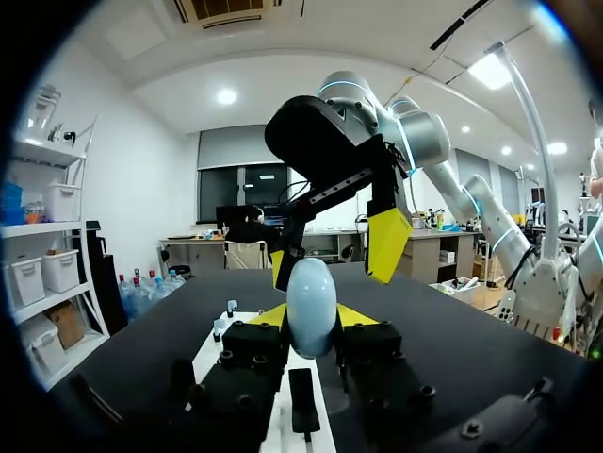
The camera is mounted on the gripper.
Which one is farther, camera-wise: pixel [266, 89] or the case @ [311, 304]? Tell me briefly.
Ranking pixel [266, 89] and the case @ [311, 304] by depth, the farther comes out as pixel [266, 89].
How distant is the case @ [311, 304] from pixel [244, 146]? In metres, please. Tell me briefly.
The distance from pixel [244, 146] to the case @ [311, 304] is 3.18 m.
I wonder if pixel [244, 146] is further away from the camera than pixel [354, 172].
Yes
Which is more close to camera, pixel [433, 243] or pixel [201, 224]? Tell me briefly.
Of pixel [433, 243] and pixel [201, 224], the shallower in depth is pixel [433, 243].
From the camera's viewpoint, is pixel [233, 72] closer in than pixel [440, 374]?
No
